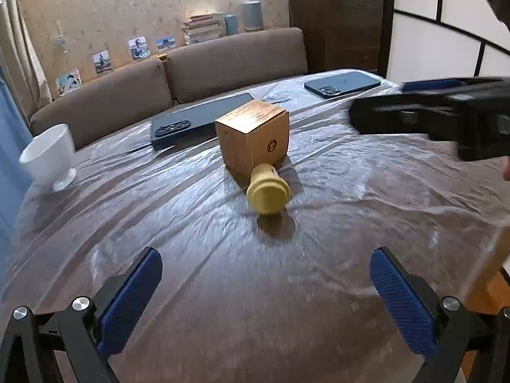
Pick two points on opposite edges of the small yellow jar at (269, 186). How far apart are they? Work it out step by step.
Actual size ≈ 3.4 cm
Endpoints: (249, 205), (281, 177)
Apparent size = sqrt((281 - 249)^2 + (205 - 177)^2) = 43 px
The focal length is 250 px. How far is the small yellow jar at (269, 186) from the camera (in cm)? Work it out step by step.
Distance = focal length * actual size / apparent size = 250 * 3.4 / 43 = 19.8 cm
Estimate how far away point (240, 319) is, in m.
0.150
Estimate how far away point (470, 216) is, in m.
0.185
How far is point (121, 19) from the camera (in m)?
1.134
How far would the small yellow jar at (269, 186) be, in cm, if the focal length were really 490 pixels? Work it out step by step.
Distance = focal length * actual size / apparent size = 490 * 3.4 / 43 = 38.7 cm
